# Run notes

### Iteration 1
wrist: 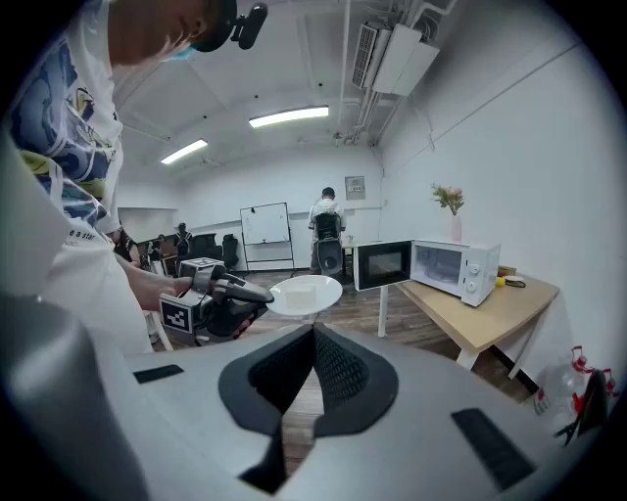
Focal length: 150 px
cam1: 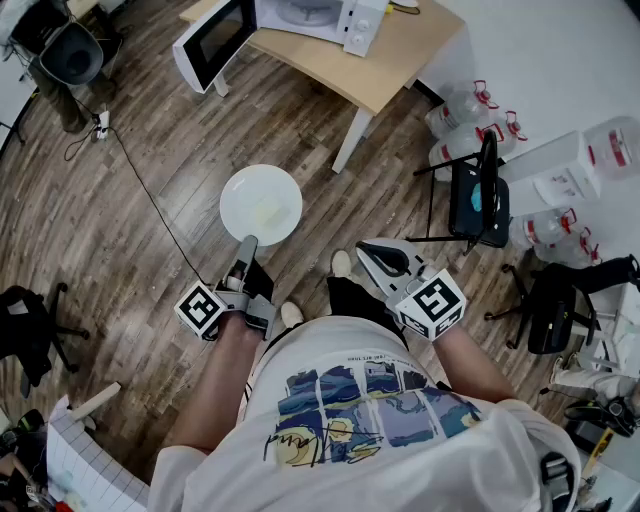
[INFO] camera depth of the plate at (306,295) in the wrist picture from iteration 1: 10.3 inches

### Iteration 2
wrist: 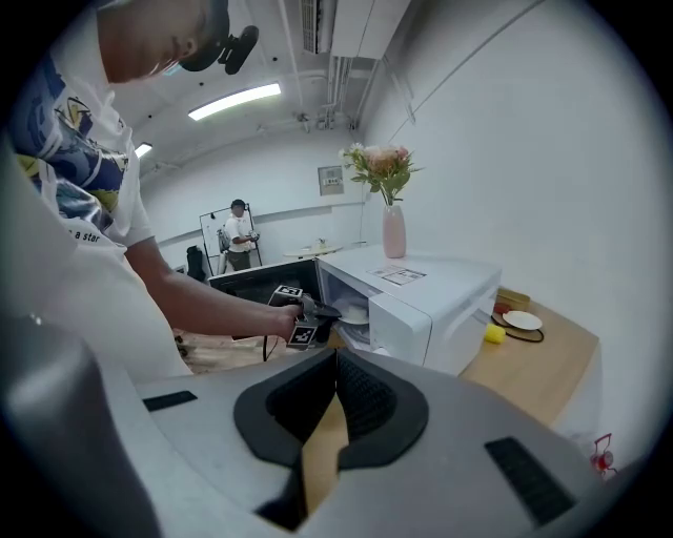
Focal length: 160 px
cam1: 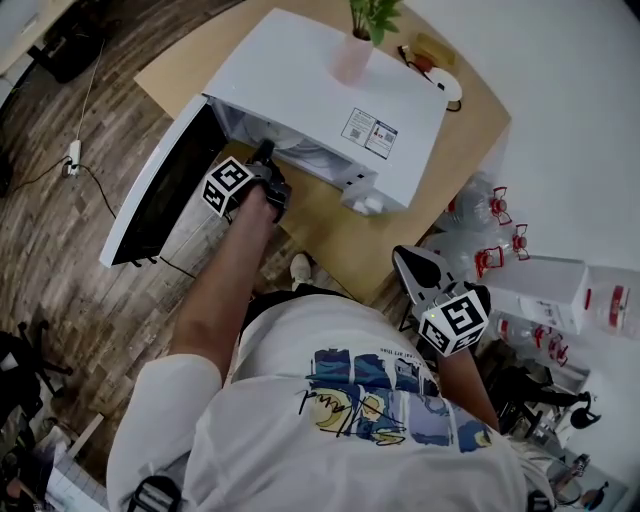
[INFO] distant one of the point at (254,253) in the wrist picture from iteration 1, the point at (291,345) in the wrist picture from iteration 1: The point at (254,253) in the wrist picture from iteration 1
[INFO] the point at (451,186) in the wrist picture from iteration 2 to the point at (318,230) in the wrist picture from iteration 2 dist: 98.8 inches
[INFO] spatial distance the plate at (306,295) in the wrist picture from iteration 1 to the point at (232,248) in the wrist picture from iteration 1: 154.6 inches
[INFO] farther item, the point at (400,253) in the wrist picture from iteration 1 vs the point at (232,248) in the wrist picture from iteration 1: The point at (232,248) in the wrist picture from iteration 1
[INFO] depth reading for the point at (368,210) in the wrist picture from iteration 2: 117.2 inches
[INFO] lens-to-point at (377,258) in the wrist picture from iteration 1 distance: 29.4 inches
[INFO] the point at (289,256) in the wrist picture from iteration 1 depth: 139.2 inches
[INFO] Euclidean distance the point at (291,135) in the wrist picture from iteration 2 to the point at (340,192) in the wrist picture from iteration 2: 60.9 inches
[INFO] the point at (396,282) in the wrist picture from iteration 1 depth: 30.4 inches
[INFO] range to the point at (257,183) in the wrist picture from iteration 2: 106.3 inches
